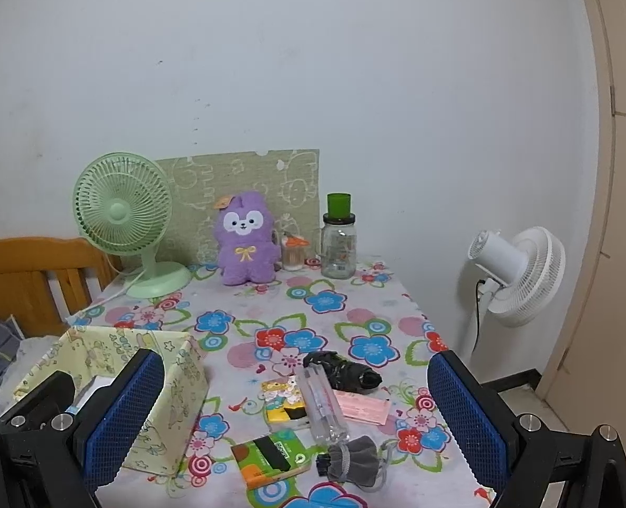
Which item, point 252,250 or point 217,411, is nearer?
point 217,411

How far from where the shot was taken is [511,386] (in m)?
1.211

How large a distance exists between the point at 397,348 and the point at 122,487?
43.6 centimetres

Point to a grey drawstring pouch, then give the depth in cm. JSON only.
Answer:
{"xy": [353, 461], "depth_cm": 26.8}

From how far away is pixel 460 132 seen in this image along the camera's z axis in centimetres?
79.3

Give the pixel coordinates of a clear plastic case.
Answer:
(324, 408)

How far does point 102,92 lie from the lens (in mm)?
633

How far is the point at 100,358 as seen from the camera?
0.377m

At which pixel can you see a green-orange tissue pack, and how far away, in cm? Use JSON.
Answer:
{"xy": [272, 458], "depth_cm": 28.0}

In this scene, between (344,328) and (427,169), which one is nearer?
(344,328)

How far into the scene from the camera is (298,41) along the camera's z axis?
668 millimetres

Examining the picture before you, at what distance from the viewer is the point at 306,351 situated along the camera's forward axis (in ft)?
1.620

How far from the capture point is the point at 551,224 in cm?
92.8

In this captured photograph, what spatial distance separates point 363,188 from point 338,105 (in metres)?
0.222

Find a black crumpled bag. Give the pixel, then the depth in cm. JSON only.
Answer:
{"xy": [342, 369], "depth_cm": 41.0}

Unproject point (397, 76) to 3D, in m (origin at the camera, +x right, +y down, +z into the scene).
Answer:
(0.223, -0.455, 0.725)

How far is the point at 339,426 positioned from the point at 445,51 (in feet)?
2.960

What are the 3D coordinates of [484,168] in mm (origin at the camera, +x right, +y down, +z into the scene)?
(506, -251, 836)

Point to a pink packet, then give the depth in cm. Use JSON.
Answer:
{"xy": [361, 408], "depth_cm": 36.4}

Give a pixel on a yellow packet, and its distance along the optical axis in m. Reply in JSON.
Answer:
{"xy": [285, 398], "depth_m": 0.367}

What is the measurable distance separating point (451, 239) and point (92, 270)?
3.498 feet

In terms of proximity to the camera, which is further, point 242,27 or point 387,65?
point 387,65

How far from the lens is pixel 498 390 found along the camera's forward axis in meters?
1.212
